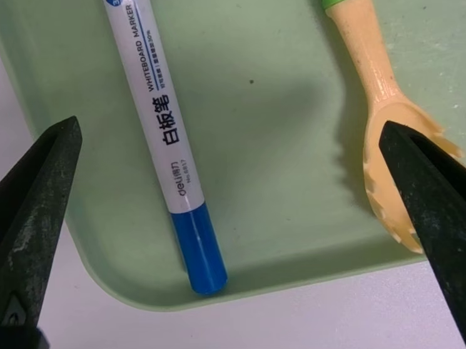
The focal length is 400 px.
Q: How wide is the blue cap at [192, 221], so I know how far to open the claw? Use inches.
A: 0.6
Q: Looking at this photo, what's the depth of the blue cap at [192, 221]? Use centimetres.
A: 16.2
